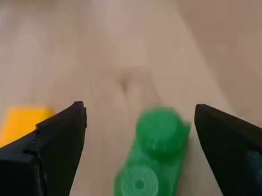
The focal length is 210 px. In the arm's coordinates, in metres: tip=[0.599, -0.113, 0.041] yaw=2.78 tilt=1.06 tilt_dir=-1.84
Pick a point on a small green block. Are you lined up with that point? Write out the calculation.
Small green block: at (153, 154)
Where the gripper would land if lowered vertically: (143, 125)
Gap right in the picture: about 0.003 m
Gap up in the picture: about -0.015 m
Picture right, in the arm's axes = (cos(yaw), sin(yaw)) = (cos(2.78), sin(2.78)) = (-0.935, 0.354)
Picture up, in the arm's axes = (-sin(yaw), cos(yaw)) = (-0.354, -0.935)
Move = gap right * picture right + gap up * picture up = 0.003 * (-0.935, 0.354) + (-0.015) * (-0.354, -0.935) = (0.003, 0.015) m
New position = tip + move = (0.599, -0.113) + (0.003, 0.015) = (0.602, -0.098) m
Distance to move = sqrt(0.003^2 + 0.015^2) = 0.015 m
Lined up (within 0.02 m)? 0.015 < 0.02, so yes
